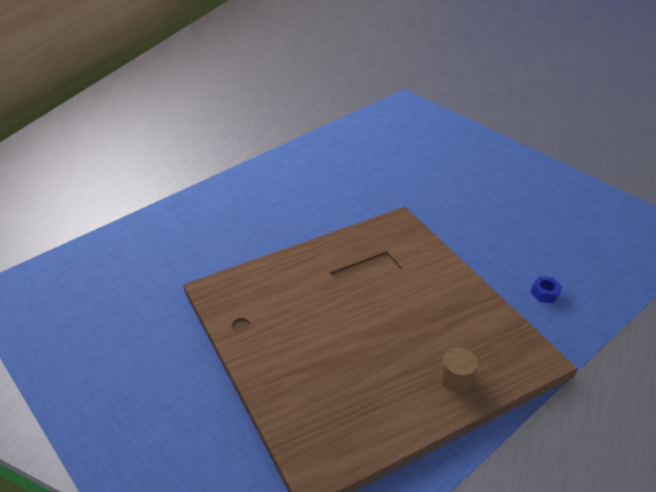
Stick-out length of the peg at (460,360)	1.9 centimeters
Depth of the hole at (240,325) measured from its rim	0.4 centimeters
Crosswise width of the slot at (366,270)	2.4 centimeters
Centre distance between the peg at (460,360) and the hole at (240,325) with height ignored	15.8 centimeters
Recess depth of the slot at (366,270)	0.4 centimeters
